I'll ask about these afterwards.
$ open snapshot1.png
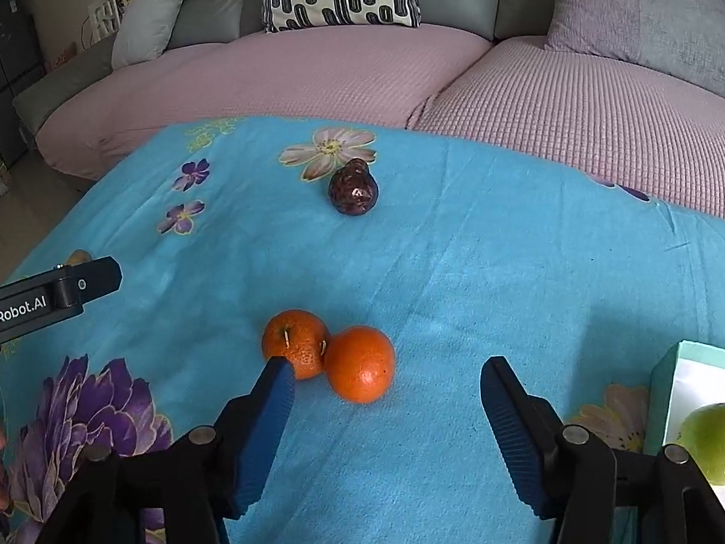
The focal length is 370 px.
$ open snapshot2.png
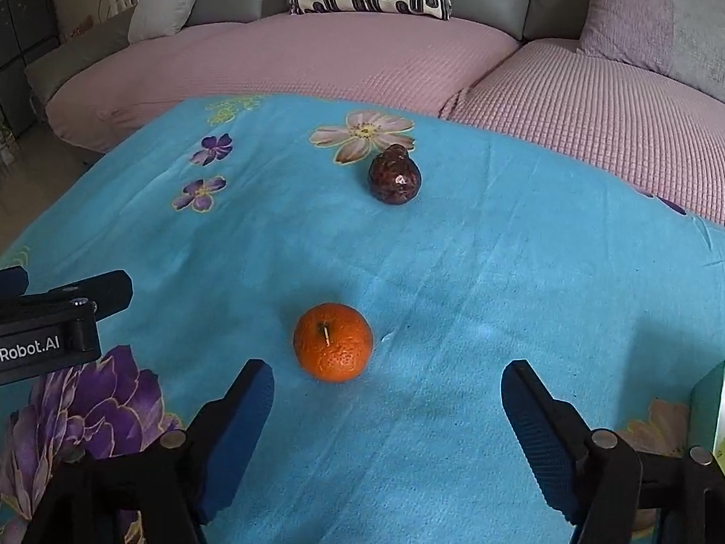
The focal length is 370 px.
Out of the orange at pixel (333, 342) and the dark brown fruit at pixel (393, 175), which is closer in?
The orange.

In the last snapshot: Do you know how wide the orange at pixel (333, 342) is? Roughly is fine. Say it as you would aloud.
Four centimetres.

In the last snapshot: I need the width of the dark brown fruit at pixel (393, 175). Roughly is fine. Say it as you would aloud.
Three centimetres.

